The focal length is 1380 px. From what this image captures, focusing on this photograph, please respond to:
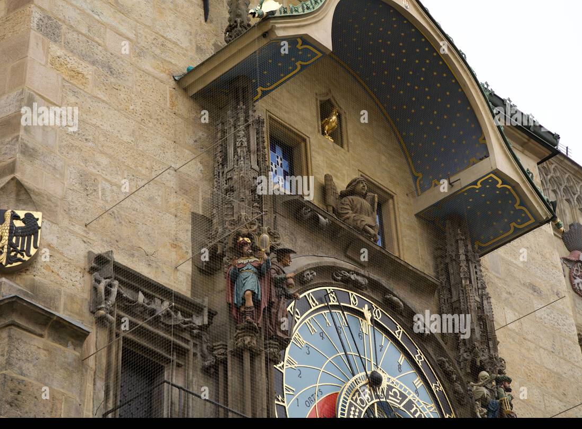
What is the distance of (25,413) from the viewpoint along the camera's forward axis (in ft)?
29.3

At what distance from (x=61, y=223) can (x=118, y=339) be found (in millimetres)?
953

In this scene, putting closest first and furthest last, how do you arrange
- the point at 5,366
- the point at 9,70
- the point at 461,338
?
the point at 5,366 → the point at 9,70 → the point at 461,338

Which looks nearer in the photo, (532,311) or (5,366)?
(5,366)

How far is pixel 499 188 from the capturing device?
13.5 m

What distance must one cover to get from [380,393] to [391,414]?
210mm

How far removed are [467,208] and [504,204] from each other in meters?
0.37

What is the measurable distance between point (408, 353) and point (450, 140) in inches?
96.5

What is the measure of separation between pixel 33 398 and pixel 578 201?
984cm

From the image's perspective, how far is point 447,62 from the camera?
1336 centimetres

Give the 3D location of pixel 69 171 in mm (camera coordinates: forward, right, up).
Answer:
(10469, -1680, 322)

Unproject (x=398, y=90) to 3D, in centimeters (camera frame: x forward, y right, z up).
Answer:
(1378, 107, 124)

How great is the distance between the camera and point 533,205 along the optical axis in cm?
1355

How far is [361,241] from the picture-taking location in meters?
12.6

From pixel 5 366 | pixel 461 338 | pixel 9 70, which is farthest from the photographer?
pixel 461 338

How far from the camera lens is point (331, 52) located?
41.8 feet

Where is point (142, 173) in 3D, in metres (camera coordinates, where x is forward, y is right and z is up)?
(11.17, -1.20, 0.33)

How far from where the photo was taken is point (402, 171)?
14004mm

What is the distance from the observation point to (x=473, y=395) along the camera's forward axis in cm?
1245

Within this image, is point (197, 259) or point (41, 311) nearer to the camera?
point (41, 311)

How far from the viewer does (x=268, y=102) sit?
12864mm

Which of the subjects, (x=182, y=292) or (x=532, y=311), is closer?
(x=182, y=292)

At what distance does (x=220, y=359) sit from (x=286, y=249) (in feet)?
3.83
